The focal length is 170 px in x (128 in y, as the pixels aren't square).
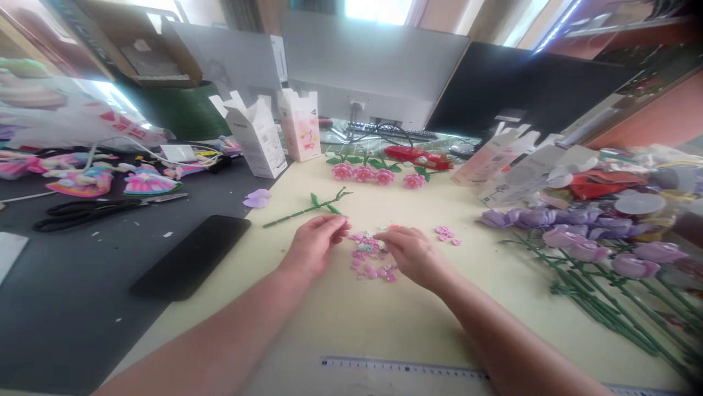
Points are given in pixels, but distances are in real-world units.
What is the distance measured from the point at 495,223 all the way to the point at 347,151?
52.9cm

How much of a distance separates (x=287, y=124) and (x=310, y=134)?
69mm

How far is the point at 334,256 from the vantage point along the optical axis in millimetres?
308

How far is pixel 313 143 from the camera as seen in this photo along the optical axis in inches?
20.33

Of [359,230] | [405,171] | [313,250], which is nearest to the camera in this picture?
[313,250]

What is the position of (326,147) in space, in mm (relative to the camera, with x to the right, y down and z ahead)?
(-118, -262, 642)

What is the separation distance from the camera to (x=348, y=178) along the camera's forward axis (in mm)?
489

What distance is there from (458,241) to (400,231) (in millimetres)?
177

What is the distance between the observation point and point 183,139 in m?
0.553

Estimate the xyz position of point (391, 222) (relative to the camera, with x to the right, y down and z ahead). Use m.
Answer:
(0.078, 0.066, 0.390)

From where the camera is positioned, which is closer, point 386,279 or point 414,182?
point 386,279

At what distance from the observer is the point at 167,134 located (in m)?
0.531

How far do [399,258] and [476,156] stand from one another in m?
0.440

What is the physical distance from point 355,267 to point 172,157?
523 mm

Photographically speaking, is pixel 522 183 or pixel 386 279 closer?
pixel 386 279

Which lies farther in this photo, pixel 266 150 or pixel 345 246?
pixel 266 150

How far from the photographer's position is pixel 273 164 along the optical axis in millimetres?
432

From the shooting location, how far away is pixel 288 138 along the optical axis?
0.475 meters

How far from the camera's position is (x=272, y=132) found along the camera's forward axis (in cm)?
39.6

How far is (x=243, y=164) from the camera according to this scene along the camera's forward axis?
49.8 centimetres

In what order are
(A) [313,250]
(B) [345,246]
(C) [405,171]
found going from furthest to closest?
(C) [405,171] > (B) [345,246] > (A) [313,250]

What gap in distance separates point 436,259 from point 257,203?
371 millimetres

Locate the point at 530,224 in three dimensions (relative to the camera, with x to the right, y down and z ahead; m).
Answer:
(0.403, 0.072, 0.398)
